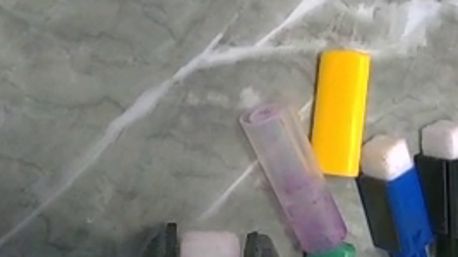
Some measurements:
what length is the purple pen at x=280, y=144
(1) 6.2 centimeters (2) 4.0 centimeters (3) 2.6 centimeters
2
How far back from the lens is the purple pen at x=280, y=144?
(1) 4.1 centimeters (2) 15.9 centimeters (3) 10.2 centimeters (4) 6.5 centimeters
2
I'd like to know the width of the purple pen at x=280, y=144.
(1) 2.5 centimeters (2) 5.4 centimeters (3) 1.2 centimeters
3
